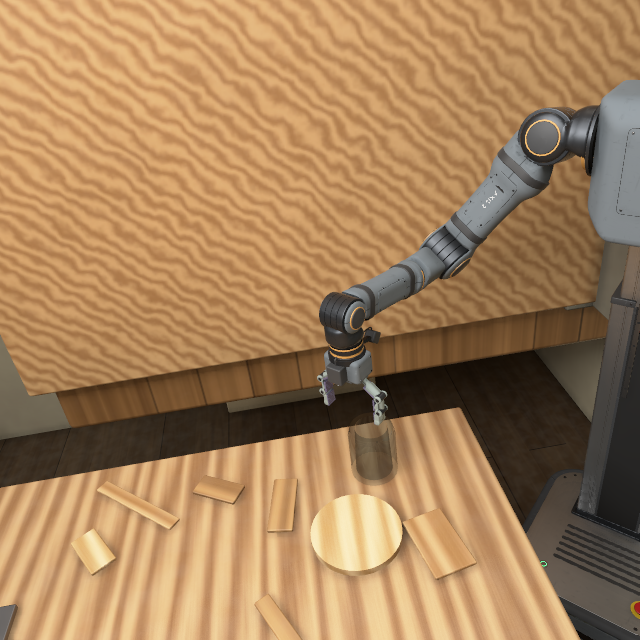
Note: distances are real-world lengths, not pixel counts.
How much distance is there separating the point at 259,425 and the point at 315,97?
1.527 metres

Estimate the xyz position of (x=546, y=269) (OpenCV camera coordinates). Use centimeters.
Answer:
(60.8, -13.6, 159.3)

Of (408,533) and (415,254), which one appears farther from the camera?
(415,254)

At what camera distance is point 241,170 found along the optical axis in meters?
1.351

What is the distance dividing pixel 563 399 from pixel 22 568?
6.622ft

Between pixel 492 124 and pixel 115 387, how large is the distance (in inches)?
46.83

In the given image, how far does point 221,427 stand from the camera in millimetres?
2496

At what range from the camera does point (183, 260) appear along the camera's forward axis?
144.5 cm

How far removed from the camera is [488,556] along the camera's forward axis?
1035 millimetres

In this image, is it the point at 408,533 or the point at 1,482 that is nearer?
the point at 408,533

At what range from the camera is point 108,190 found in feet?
4.380

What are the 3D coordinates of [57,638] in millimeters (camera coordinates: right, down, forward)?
(-441, 535, 996)

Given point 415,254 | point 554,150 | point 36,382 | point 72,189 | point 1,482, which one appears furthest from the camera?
point 1,482

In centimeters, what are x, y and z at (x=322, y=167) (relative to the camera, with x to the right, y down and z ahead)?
(0.6, -35.3, 137.2)

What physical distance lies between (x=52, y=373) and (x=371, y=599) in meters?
1.026

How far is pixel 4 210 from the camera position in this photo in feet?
4.356

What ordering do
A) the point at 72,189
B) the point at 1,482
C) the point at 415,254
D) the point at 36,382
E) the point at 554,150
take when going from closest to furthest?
1. the point at 554,150
2. the point at 415,254
3. the point at 72,189
4. the point at 36,382
5. the point at 1,482

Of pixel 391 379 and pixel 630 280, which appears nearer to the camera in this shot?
pixel 630 280

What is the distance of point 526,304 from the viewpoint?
164.4 centimetres

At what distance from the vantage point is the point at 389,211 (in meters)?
1.449

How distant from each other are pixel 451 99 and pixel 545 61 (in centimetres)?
22.0

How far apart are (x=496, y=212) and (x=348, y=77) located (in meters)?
0.443

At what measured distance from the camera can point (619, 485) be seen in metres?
1.515
